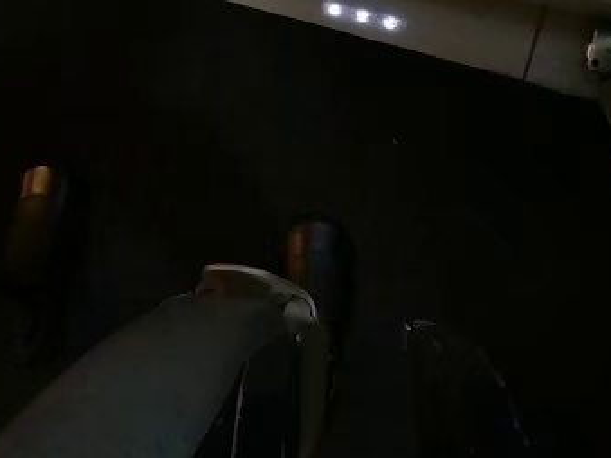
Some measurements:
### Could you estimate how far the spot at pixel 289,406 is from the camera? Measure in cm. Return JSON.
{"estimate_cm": 9}

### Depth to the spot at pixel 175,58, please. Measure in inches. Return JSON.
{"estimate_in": 26}

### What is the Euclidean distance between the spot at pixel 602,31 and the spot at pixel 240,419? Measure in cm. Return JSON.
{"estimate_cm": 57}

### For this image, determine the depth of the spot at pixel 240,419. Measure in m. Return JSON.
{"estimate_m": 0.09}

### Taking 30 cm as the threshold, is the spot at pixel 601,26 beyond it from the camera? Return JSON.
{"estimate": true}

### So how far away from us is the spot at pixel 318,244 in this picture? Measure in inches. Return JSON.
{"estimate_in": 26}

